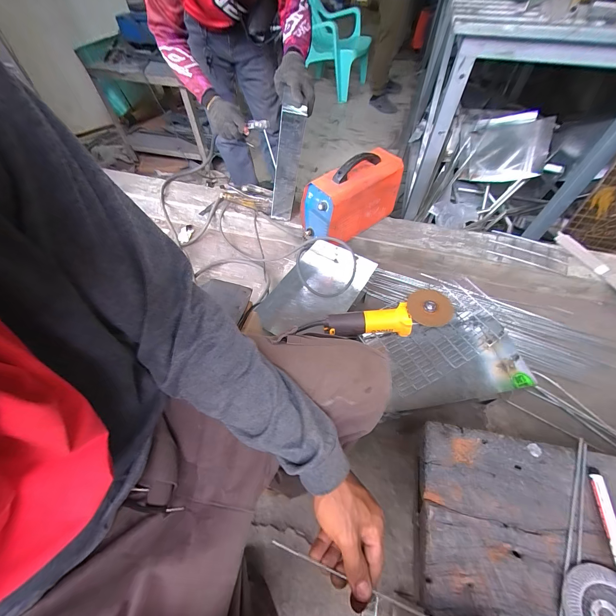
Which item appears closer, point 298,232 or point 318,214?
point 318,214

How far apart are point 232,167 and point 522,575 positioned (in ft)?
5.419

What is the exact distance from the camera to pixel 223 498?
0.321 metres

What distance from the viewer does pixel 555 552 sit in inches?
11.93

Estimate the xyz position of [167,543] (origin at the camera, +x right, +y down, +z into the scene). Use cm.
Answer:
(-15.8, 26.4, 30.9)

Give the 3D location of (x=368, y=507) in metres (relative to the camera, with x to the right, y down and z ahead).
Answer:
(0.066, 0.221, 0.305)

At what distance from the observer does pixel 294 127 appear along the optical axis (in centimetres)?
77.1

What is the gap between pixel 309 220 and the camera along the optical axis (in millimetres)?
943

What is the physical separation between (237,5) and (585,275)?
53.35 inches

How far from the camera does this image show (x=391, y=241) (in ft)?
3.240

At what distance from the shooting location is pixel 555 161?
1443 mm

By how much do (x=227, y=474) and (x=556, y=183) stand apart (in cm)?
197.3

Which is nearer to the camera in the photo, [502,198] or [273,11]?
[273,11]

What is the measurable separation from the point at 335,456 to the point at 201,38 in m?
1.396

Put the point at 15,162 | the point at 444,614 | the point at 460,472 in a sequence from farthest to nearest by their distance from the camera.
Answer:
the point at 460,472 > the point at 444,614 > the point at 15,162

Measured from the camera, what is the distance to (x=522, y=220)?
1412 millimetres

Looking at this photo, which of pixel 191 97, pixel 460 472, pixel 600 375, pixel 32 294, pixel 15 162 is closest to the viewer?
pixel 15 162

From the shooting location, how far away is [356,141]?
212.7 centimetres

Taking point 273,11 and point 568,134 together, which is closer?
point 273,11

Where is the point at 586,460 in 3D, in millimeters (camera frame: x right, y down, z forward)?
(348, 190, 343)

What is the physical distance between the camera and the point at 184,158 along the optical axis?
71.91 inches

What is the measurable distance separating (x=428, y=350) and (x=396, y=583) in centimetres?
50.0

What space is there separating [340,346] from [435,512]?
0.736ft
